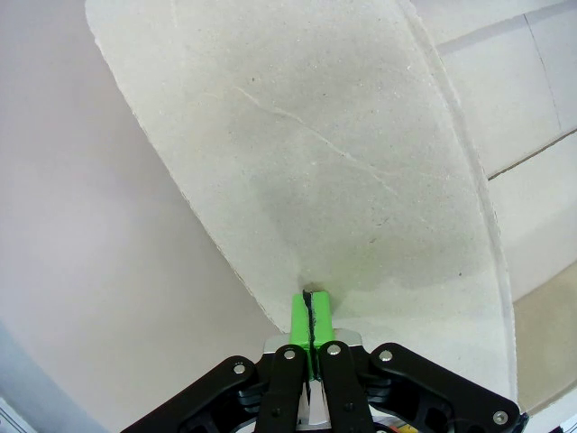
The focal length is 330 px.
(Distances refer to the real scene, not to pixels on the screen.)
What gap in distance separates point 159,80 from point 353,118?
0.234ft

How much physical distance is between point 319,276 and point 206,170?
6.2cm

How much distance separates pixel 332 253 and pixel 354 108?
56mm

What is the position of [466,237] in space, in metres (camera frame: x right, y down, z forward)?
(0.070, 0.007, 0.115)

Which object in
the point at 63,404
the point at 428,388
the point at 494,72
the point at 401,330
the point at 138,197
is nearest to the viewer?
the point at 428,388

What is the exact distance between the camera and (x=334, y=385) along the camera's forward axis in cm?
8.1

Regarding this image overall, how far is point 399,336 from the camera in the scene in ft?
0.46

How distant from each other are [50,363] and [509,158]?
512 mm

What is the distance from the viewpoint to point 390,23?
85 millimetres

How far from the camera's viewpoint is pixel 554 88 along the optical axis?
16.5 centimetres

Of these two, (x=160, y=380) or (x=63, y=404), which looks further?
(x=63, y=404)

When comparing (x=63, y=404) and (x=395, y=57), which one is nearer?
(x=395, y=57)

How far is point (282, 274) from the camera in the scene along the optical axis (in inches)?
5.32

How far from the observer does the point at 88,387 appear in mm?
310

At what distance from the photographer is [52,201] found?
217 millimetres

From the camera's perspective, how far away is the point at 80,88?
184mm

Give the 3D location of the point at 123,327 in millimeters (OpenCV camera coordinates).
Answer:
(-150, 99, 262)

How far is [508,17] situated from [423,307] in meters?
0.20

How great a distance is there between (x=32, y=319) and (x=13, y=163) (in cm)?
18.1

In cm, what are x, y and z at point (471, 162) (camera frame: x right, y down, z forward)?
(6.5, -2.0, 10.2)

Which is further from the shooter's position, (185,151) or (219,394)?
(185,151)

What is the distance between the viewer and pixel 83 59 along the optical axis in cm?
17.6

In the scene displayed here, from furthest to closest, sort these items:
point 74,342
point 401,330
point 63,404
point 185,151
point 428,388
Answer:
point 63,404, point 74,342, point 401,330, point 185,151, point 428,388
